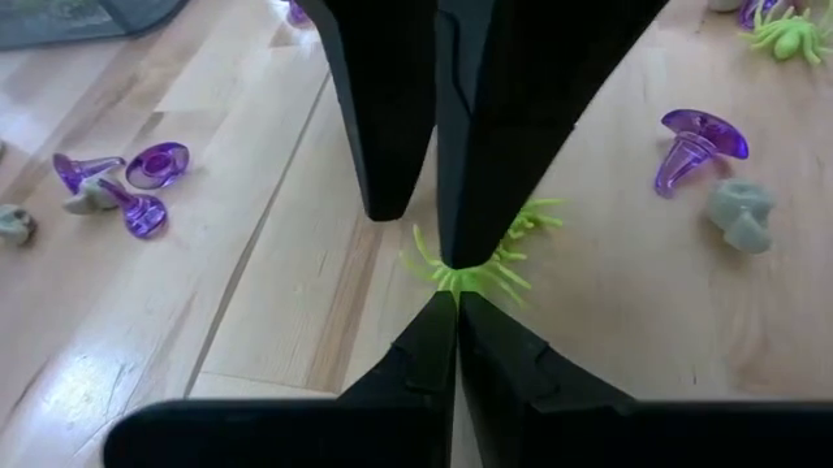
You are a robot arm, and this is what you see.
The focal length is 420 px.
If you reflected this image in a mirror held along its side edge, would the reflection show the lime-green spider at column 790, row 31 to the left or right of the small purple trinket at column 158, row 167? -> Left
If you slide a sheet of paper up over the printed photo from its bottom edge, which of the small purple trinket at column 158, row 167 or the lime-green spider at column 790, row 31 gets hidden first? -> The small purple trinket
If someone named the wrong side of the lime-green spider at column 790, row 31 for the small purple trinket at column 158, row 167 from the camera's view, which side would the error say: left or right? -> Right
